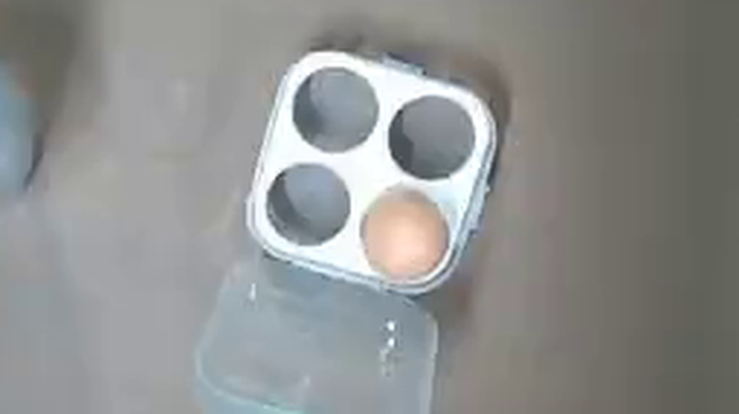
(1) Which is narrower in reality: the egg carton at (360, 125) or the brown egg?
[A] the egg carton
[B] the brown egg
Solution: B
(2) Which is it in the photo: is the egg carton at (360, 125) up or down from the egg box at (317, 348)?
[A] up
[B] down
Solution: A
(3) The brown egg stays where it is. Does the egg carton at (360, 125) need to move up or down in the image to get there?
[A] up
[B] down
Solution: B
